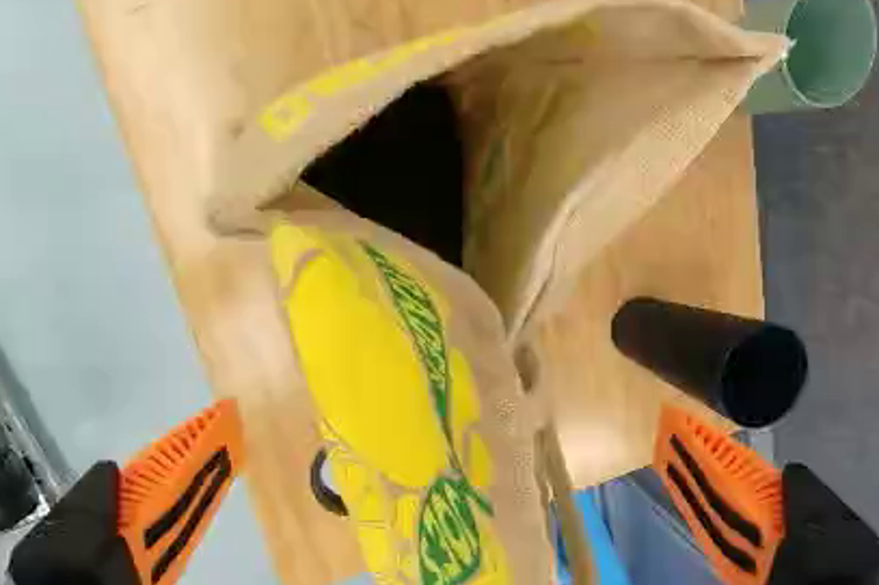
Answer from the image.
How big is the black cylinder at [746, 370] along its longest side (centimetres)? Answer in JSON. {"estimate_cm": 16.6}
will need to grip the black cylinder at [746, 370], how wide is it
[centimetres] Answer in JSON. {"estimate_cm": 7.4}
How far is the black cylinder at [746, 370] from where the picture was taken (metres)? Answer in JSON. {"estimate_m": 0.465}
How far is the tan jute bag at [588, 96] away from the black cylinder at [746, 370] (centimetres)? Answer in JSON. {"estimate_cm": 34.1}
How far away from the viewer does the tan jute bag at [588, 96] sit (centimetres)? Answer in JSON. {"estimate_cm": 24.4}
